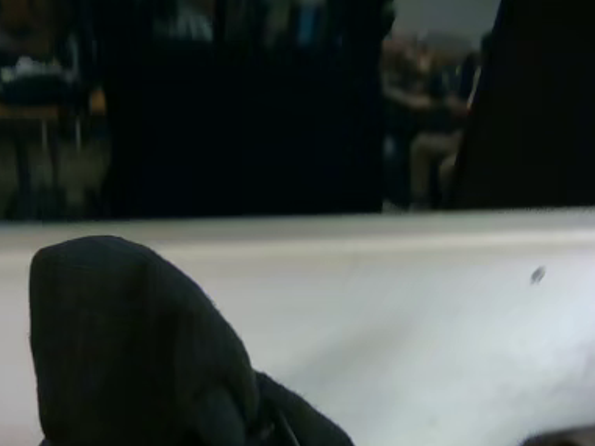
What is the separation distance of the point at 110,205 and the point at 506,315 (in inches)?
19.25

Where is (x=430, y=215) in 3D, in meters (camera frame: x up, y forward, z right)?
(0.007, 0.608, 0.151)

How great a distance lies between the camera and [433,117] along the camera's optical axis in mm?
562

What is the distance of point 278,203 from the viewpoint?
552mm

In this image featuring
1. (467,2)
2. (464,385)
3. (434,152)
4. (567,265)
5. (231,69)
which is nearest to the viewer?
(231,69)

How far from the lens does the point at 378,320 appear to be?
59.0 cm

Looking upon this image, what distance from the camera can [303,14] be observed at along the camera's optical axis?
1.567 ft

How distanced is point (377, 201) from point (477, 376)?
0.287m

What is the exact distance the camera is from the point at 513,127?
59.4 centimetres

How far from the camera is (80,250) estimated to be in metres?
0.106

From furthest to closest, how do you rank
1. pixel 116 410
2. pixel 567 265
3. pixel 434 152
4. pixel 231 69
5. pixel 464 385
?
pixel 464 385 > pixel 567 265 > pixel 434 152 > pixel 231 69 > pixel 116 410

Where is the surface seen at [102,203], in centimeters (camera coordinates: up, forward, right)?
(2.0, 49.6, -19.8)

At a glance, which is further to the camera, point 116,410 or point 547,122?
point 547,122

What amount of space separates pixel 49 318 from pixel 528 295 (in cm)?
63.9

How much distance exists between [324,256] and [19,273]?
29.8 cm

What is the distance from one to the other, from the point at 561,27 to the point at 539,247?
0.235 metres

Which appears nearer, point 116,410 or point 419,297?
point 116,410

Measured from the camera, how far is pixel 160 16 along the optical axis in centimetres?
44.3

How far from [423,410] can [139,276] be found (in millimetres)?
663

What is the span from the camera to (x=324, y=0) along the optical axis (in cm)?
47.7

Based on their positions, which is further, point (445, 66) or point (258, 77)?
point (445, 66)

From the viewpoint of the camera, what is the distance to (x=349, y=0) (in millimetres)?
484

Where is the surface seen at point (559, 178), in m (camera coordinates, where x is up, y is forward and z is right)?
(0.052, 0.645, 0.312)
